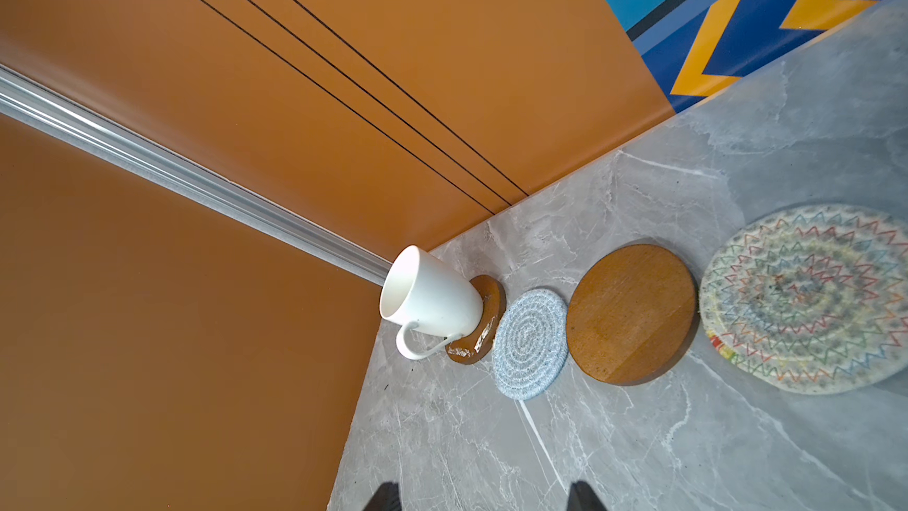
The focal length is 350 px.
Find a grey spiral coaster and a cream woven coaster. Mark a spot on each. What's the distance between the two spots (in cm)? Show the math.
Grey spiral coaster: at (528, 343), depth ≈ 35.4 cm
Cream woven coaster: at (823, 299), depth ≈ 19.2 cm
Offset across the image ≈ 15.0 cm
Depth offset = 35.4 − 19.2 = 16.2 cm
Distance = √(offset across the image² + depth offset²) = √(15.0² + 16.2²) = 22.1 cm
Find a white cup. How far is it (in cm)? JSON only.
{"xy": [428, 299], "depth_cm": 36.5}
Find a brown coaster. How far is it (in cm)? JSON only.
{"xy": [486, 321], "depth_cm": 41.4}
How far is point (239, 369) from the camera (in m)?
0.58
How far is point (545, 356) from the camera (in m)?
0.33
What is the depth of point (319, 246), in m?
0.70
